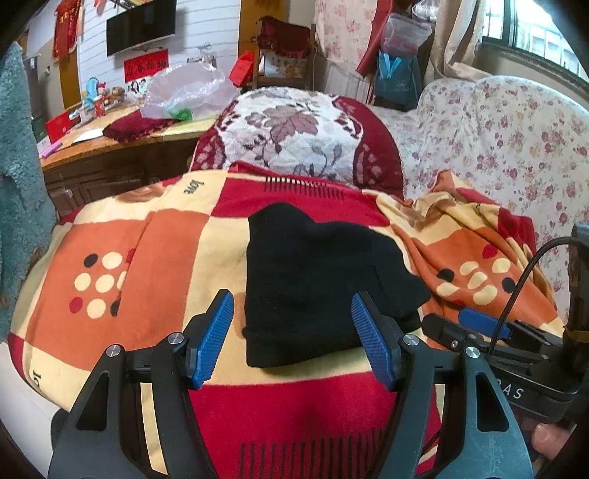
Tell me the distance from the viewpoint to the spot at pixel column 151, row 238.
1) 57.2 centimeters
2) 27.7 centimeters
2
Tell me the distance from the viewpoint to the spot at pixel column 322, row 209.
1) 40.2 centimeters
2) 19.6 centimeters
1
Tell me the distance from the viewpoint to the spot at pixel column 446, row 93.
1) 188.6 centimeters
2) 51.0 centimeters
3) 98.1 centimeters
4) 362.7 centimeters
2
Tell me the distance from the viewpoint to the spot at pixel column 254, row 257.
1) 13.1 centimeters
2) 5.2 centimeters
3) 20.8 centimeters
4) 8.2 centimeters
3
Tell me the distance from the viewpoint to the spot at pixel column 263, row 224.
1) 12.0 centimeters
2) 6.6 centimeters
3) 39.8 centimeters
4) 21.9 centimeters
4
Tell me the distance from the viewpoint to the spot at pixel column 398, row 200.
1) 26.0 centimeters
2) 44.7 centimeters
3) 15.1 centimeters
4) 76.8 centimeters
2
